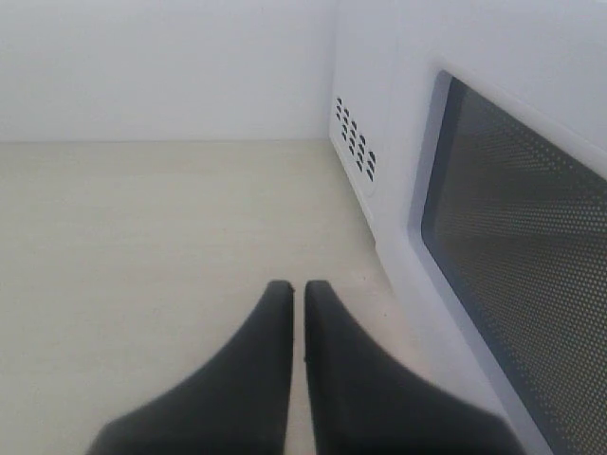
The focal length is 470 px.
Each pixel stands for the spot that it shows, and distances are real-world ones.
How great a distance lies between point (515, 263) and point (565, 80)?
0.10 meters

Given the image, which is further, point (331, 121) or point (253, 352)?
point (331, 121)

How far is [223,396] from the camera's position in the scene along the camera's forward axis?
0.06m

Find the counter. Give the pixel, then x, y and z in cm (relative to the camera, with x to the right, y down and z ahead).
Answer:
[143,218], at (-16.7, 1.3, 49.6)

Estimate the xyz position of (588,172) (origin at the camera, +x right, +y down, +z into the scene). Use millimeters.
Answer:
(115, -14, 189)

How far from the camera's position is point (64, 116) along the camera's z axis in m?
0.61

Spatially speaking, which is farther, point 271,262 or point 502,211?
point 271,262

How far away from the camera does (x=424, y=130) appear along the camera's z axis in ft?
1.08

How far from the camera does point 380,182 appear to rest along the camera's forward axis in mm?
424

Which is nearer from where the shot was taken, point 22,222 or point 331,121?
point 22,222

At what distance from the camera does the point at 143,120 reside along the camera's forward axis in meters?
0.62

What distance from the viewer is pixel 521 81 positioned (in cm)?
21.3

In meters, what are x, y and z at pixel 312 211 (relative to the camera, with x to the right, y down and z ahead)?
(0.012, 0.006, 0.515)

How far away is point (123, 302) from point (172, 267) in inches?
2.13

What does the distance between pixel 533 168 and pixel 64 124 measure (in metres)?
0.58

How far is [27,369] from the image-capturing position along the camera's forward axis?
1.078ft

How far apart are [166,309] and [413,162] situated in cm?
22.9

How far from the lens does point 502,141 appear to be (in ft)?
0.82
